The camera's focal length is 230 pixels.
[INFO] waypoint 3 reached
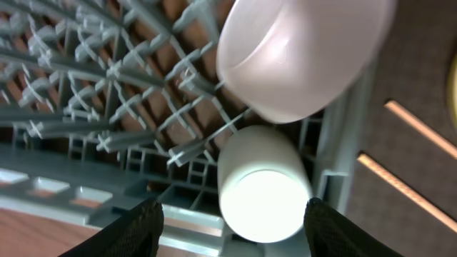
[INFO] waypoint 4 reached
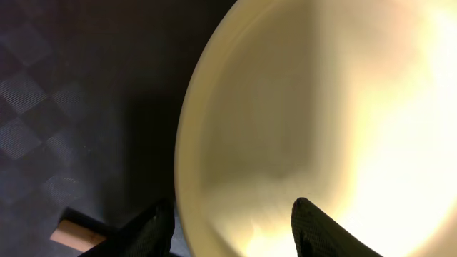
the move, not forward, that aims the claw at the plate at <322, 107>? Right by 44 millimeters, up by 33 millimeters
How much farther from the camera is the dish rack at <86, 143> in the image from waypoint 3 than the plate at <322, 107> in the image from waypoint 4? 142 millimeters
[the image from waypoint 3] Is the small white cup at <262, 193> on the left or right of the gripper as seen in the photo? Right
